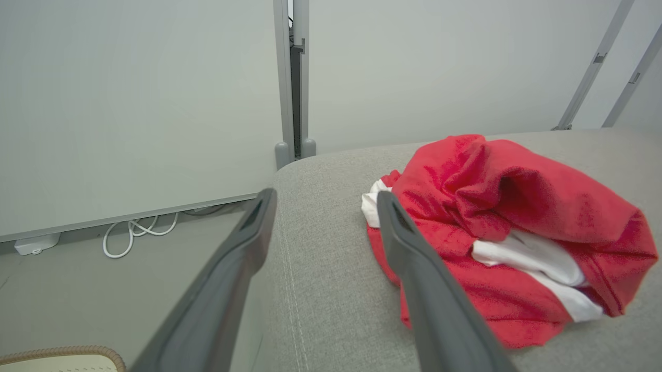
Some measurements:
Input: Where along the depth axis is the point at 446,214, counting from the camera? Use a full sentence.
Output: The range from the camera to the point at 446,214 is 198 mm.
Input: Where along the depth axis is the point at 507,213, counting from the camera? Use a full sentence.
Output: The range from the camera to the point at 507,213 is 182 mm.
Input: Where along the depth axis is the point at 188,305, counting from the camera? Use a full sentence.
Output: The range from the camera to the point at 188,305 is 61 mm.
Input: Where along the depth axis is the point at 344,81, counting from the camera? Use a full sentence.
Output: The range from the camera to the point at 344,81 is 672 mm.
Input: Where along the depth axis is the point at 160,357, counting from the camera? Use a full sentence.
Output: The range from the camera to the point at 160,357 is 51 mm.
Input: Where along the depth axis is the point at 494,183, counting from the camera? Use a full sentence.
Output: The range from the camera to the point at 494,183 is 174 mm.
